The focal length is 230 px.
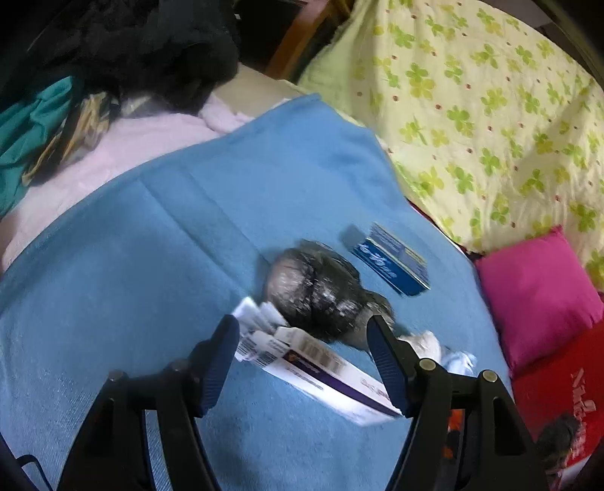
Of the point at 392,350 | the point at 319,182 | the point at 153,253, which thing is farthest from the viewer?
the point at 319,182

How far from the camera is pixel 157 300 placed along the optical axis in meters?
0.135

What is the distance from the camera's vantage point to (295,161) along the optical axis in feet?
1.144

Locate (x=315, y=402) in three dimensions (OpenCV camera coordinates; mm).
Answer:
(10, 104, 145)

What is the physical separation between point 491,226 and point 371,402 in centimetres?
88.2

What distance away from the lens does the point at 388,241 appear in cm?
24.9

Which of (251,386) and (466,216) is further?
(466,216)

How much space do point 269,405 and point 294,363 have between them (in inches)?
1.52

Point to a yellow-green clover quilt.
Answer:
(471, 94)

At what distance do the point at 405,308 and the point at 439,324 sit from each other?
7.4 centimetres

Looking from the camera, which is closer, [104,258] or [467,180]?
[104,258]

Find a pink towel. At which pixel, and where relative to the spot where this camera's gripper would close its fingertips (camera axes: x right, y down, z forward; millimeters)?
(125, 151), offset (-223, -171, 75)

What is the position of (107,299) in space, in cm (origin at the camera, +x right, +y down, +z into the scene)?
(-13.2, 2.7, 11.5)

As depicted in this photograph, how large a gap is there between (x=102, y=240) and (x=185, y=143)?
0.674ft

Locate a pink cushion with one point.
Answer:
(536, 290)

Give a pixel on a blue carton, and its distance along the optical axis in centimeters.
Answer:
(390, 264), 23.7 centimeters

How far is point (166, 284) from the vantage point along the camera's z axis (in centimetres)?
14.5

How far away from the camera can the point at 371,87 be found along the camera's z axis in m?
0.578

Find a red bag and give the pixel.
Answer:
(555, 396)

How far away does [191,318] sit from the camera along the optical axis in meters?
0.140

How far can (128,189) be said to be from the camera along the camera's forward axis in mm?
169

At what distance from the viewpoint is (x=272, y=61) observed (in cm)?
54.7
